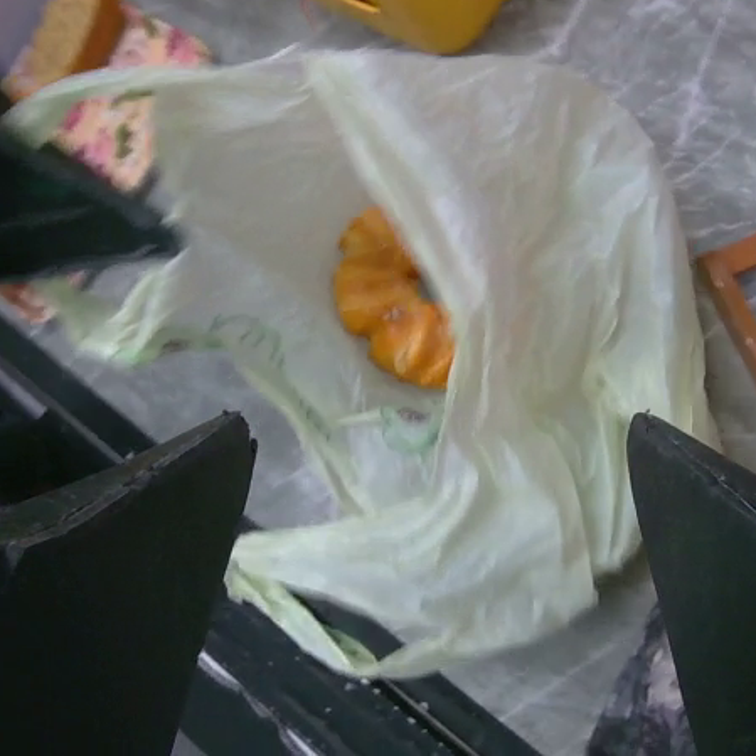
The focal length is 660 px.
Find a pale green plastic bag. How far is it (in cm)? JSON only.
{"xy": [484, 495], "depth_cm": 33.9}
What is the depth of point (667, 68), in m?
0.492
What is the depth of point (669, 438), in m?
0.126
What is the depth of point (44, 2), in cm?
66.5
